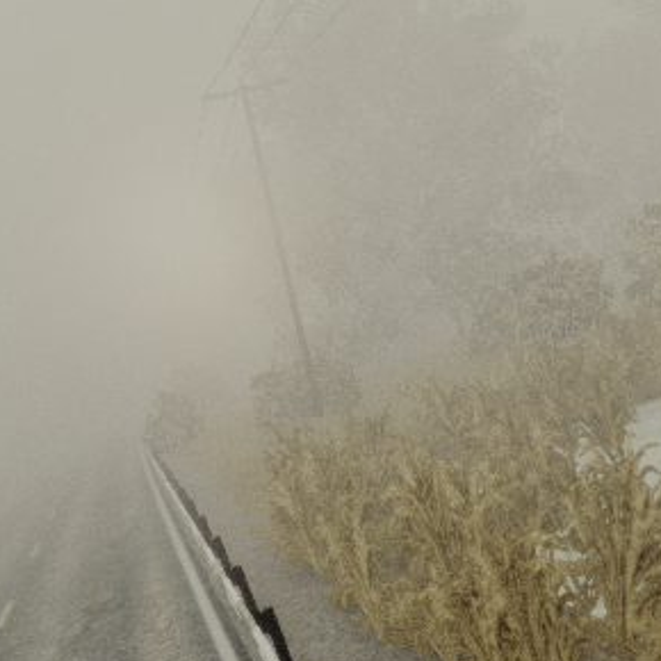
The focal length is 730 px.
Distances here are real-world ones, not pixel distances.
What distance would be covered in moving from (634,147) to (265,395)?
23.7 m

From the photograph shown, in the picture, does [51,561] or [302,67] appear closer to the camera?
[51,561]

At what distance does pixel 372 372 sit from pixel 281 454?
2224 centimetres

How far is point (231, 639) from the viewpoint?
919cm

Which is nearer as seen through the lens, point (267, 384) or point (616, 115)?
point (267, 384)

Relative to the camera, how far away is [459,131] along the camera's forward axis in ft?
103

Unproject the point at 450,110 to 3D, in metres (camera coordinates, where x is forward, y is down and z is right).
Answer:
(32.36, -9.09, 4.88)

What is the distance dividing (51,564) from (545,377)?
12.0 metres

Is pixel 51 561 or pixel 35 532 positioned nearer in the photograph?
pixel 51 561

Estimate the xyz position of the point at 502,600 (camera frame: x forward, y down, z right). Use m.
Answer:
(5.77, 2.17, 1.36)

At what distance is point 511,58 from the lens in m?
34.4

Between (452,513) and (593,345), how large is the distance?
9.70 meters

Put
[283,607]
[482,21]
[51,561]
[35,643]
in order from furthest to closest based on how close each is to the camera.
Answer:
1. [482,21]
2. [51,561]
3. [35,643]
4. [283,607]

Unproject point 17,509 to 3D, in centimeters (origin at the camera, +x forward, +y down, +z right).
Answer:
(2983, 776, -1357)

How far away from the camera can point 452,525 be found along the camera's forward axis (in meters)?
8.30

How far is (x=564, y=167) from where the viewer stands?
101 ft

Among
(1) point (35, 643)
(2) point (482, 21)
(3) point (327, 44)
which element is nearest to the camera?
(1) point (35, 643)

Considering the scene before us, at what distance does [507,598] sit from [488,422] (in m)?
7.56

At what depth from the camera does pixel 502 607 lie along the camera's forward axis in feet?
19.8

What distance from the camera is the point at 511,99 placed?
31.2 metres

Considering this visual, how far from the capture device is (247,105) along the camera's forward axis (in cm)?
2583

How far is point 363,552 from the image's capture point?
8.05 meters
